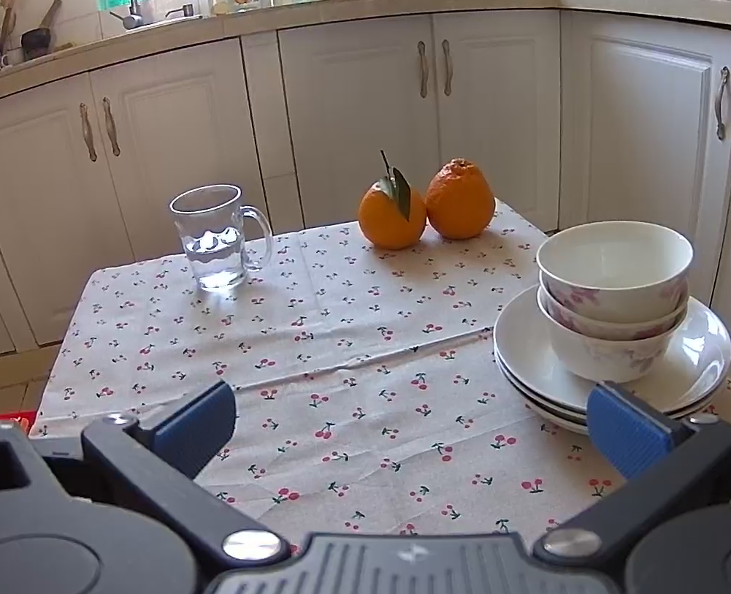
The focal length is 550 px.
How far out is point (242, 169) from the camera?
128.3cm

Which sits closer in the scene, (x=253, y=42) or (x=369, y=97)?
(x=253, y=42)

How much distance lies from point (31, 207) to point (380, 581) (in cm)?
142.9

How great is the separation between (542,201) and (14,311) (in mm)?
1558

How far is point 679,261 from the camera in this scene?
32.1 centimetres

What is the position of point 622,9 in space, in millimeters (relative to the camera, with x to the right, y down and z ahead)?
(553, -622, 970)

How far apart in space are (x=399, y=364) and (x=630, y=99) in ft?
3.338

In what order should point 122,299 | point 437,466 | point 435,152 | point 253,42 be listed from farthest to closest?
1. point 435,152
2. point 253,42
3. point 122,299
4. point 437,466

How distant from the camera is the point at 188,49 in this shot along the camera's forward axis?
1.107 metres

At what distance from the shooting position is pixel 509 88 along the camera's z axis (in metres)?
1.337

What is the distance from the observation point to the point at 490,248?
60.9 cm

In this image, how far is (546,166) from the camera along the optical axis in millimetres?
1480

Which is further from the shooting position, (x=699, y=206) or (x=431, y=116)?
(x=431, y=116)

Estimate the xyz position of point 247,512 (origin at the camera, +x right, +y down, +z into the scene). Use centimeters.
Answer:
(-7.7, 13.9, 32.8)

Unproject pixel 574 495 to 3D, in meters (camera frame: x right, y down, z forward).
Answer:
(0.127, 0.126, 0.306)

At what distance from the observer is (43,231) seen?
1212mm

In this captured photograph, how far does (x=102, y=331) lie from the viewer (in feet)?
1.749

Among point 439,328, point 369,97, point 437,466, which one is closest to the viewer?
point 437,466

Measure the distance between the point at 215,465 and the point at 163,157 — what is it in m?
1.031

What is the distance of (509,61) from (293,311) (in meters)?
1.087

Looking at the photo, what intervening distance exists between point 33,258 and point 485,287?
1.219 meters

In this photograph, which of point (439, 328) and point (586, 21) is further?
point (586, 21)

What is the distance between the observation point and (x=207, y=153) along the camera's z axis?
4.066 feet
